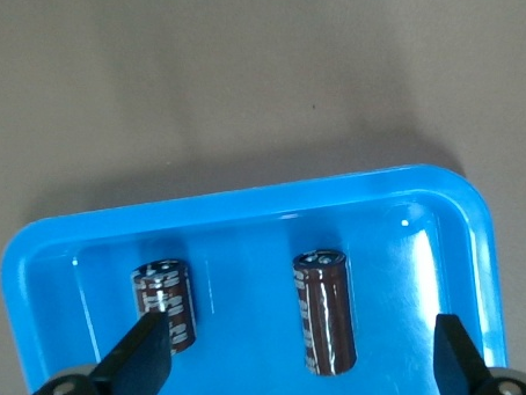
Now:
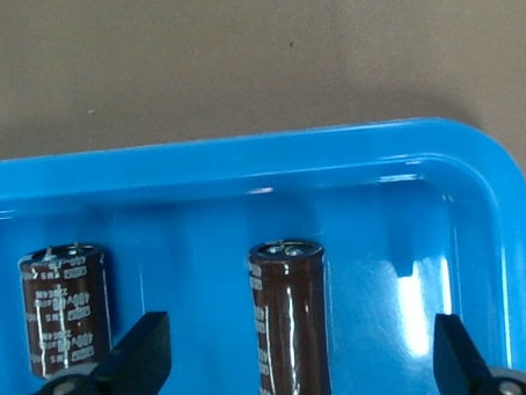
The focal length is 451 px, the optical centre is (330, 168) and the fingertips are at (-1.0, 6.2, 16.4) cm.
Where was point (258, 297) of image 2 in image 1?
[302, 293]
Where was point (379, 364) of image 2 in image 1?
[391, 337]
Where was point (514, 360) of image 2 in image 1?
[486, 331]
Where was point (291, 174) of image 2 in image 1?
[320, 208]
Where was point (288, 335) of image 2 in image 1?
[324, 319]
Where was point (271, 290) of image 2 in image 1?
[311, 289]
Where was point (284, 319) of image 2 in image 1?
[321, 308]
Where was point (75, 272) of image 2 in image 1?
[172, 282]
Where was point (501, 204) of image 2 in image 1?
[470, 224]
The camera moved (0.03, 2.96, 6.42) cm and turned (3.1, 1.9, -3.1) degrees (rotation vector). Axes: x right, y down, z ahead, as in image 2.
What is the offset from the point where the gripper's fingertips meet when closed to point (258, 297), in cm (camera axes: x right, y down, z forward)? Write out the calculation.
In image 1: (302, 293)
Lens distortion: small
Without the rotation = (302, 293) rotated by (-3.1, -1.9, 3.1) degrees = (279, 318)
Disparity in x = 279 - 258 = 21 px
Pixels from centre = 279 - 330 = -51 px
Depth = (focal length * move right - pixels from centre * move ahead) / disparity = (451 * 0.03 - (-51) * 6.42) / 21 = (13.53 - (-327.42)) / 21 = 340.95 / 21 = 16.2 cm
Right of the camera = (x - centre x) * depth / focal length = (258 - 330) * 16.2 / 451 = -2.6 cm
Down from the camera = (y - centre y) * depth / focal length = (297 - 168) * 16.2 / 451 = 4.6 cm
Offset = (right, down, depth) - fingertips = (-2.6, 4.6, 16.2) - (-1.0, 6.2, 16.4) = (-1.6, -1.6, -0.2) cm
If I closed now, would that point be between the fingertips? maybe
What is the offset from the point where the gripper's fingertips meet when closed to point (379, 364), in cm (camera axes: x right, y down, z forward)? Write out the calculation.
In image 1: (391, 337)
Lens distortion: small
Without the rotation = (391, 337) rotated by (-3.1, -1.9, 3.1) degrees = (367, 367)
Disparity in x = 367 - 379 = -12 px
Pixels from centre = 367 - 330 = 37 px
Depth = (focal length * move right - pixels from centre * move ahead) / disparity = (451 * 0.03 - 37 * 6.42) / (-12) = (13.53 - 237.54) / (-12) = -224.01 / (-12) = 18.7 cm
Right of the camera = (x - centre x) * depth / focal length = (379 - 330) * 18.7 / 451 = 2.0 cm
Down from the camera = (y - centre y) * depth / focal length = (364 - 168) * 18.7 / 451 = 8.1 cm
Offset = (right, down, depth) - fingertips = (2.0, 8.1, 18.7) - (-1.0, 6.2, 16.4) = (3.0, 1.9, 2.3) cm
If I closed now, would that point be between the fingertips? no
